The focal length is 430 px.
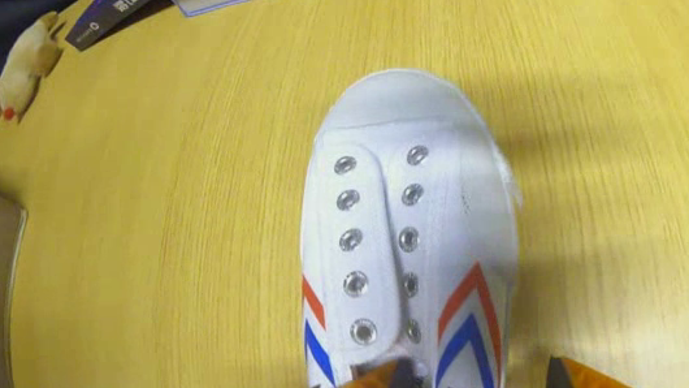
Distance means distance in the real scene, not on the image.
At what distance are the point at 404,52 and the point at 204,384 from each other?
0.259 meters

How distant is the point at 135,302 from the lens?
0.863 feet

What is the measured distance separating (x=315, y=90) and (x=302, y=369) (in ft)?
0.613

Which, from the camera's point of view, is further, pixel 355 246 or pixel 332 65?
pixel 332 65

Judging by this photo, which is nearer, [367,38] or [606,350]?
[606,350]

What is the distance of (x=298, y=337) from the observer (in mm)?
206

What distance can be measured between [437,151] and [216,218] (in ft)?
0.502

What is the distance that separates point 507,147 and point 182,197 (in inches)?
8.24

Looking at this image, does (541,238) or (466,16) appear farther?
(466,16)

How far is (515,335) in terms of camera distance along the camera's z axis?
0.163m

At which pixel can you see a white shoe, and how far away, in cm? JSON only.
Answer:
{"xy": [407, 235], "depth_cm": 15.7}

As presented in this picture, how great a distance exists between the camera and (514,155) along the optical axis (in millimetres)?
197

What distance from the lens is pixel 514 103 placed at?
20.9cm

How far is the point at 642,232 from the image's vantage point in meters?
0.155

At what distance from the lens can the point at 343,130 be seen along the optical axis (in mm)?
191

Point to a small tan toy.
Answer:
[22,68]

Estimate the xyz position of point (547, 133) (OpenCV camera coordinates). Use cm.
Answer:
(10.0, -3.6, 19.4)

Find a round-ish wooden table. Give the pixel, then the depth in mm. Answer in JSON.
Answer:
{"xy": [679, 208], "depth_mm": 151}

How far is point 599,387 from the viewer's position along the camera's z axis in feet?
0.331

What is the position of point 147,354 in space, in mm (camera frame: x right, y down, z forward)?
(-140, 115, 244)
